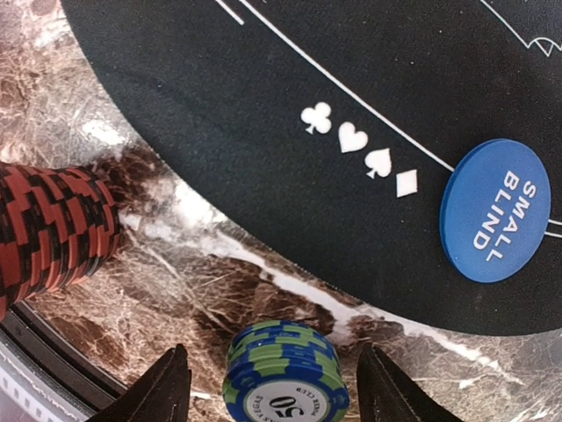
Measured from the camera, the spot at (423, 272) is 8.9 centimeters away.
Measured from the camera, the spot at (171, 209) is 9.3 centimeters away.
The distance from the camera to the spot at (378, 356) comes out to 8.1 centimeters.
